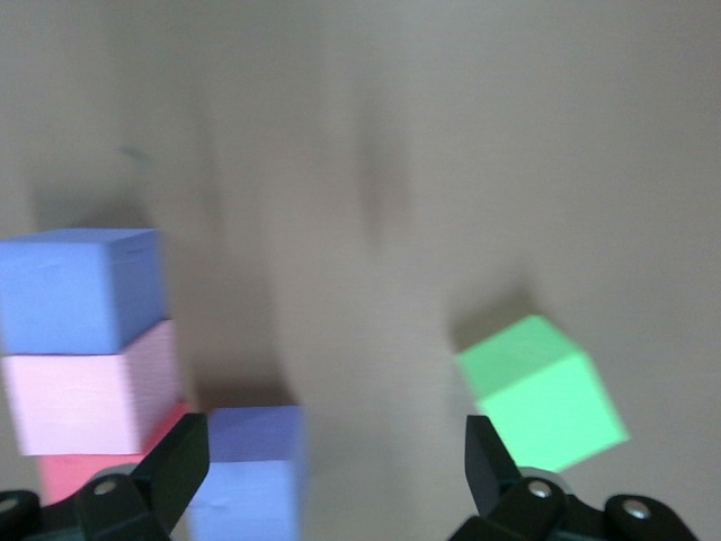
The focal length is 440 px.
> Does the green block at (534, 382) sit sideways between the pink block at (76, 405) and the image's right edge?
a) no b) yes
b
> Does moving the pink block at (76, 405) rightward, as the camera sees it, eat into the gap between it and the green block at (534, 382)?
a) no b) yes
b
